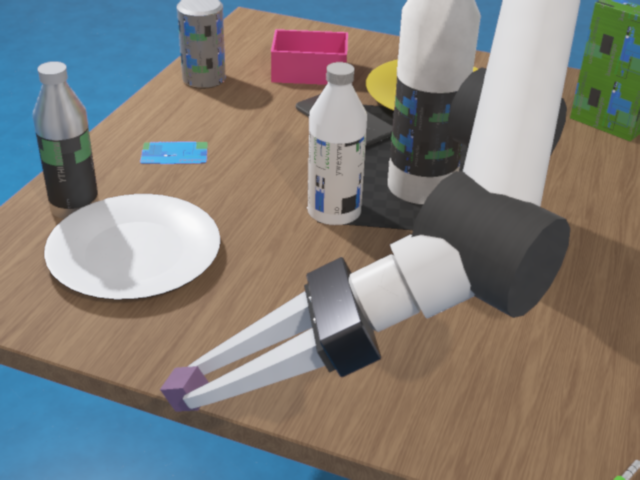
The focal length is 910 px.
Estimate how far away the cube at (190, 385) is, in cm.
72.4
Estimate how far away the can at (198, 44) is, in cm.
133.3
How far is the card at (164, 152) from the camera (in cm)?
120.9
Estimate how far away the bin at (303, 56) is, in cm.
135.9
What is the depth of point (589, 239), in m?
1.08
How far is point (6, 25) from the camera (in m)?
3.05
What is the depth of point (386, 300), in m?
0.69
